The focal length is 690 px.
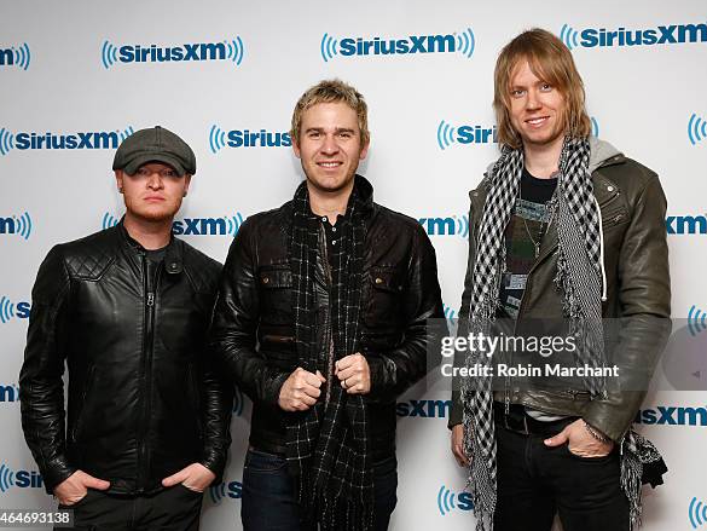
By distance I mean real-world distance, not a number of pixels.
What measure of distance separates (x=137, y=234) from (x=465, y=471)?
1365 mm

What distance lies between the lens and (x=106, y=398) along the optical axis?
6.18 ft

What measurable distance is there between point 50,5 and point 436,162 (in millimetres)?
1619

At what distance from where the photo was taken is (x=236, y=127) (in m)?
2.57

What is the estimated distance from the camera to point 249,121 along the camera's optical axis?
2560mm

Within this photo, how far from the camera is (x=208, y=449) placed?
2023 millimetres

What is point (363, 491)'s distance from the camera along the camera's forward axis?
1820 mm

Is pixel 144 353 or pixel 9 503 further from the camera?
pixel 9 503

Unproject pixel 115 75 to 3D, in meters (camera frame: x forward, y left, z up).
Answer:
(2.64, 0.90, 0.72)

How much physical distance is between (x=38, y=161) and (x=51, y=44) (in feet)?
1.49

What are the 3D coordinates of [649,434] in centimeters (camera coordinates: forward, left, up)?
(233, -100, -57)

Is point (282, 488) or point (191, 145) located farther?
point (191, 145)

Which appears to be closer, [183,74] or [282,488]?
[282,488]

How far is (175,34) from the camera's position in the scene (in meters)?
2.61

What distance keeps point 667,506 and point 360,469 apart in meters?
1.18

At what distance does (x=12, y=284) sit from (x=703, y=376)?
253 cm

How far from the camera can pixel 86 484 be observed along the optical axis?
6.14 feet

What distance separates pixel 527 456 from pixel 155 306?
42.3 inches

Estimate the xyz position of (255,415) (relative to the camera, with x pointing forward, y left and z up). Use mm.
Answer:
(1958, 275, -422)

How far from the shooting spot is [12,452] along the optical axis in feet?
8.88

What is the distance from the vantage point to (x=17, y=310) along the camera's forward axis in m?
2.69
